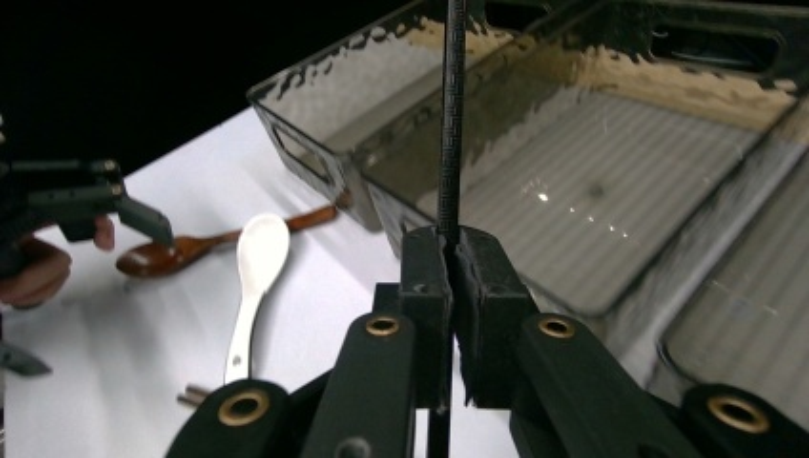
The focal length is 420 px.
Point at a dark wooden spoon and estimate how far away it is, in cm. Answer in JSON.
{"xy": [149, 262], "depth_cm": 33.0}
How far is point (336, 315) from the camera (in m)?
0.27
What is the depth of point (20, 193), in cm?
24.9
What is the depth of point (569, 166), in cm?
30.8
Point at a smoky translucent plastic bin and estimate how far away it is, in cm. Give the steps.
Location: (624, 166)
Edges: (506, 44), (750, 215)
Apparent size = sqrt((750 - 506)^2 + (215 - 44)^2) = 298 px
True size: about 19.3 cm
Distance from the camera = focal length * true size / apparent size = 420 * 19.3 / 298 = 27.2 cm
